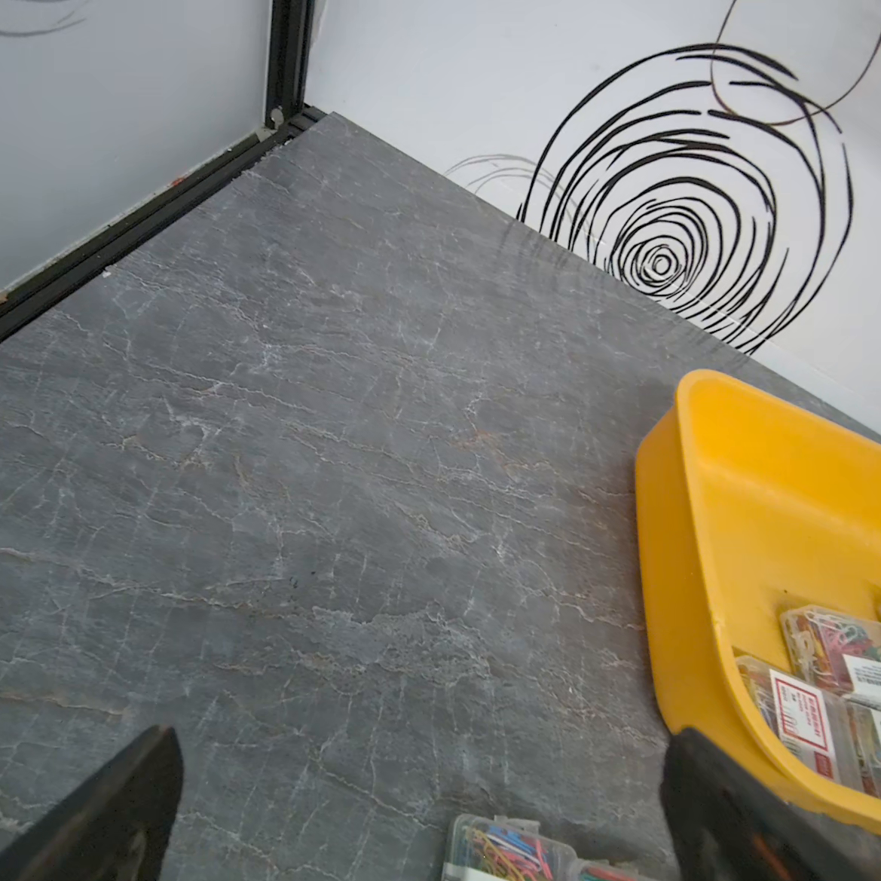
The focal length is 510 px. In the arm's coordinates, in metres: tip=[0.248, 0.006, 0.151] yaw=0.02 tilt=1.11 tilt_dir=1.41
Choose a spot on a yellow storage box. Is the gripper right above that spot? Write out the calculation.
Yellow storage box: pixel (802, 509)
Where the gripper would land: (302, 794)
Gap right in the image ≈ 0.374 m
Gap up in the image ≈ 0.188 m
Image right, in the arm's axes = (cos(yaw), sin(yaw)) = (cos(0.02), sin(0.02)) = (1.000, 0.020)
Image up, in the arm's axes = (-sin(yaw), cos(yaw)) = (-0.020, 1.000)
Move = gap right × image right + gap up × image up = 0.374 × (1.000, 0.020) + 0.188 × (-0.020, 1.000) = (0.370, 0.195) m
Goal = tip + move = (0.248, 0.006) + (0.370, 0.195) = (0.618, 0.201) m
Length of the move = √(0.370² + 0.195²) = 0.418 m
Lined up (within 0.02 m)? 0.418 ≥ 0.02, so no
